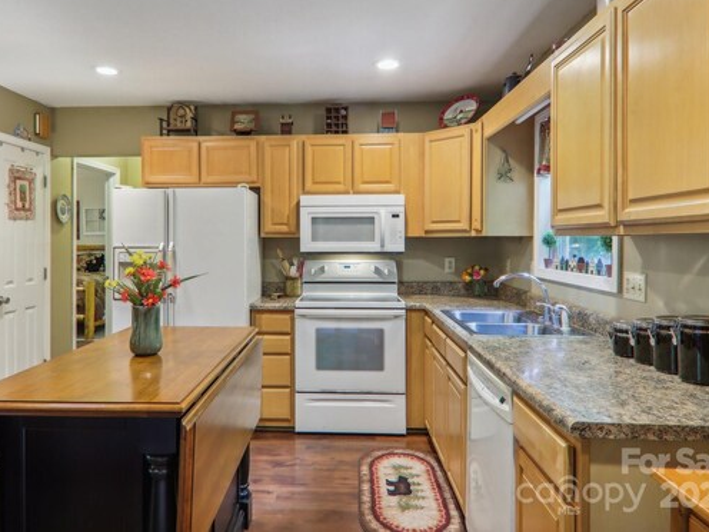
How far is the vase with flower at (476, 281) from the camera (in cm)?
378.5
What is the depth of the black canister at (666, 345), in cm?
151.3
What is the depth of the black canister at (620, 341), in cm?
174.1
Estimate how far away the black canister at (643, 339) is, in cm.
162.8
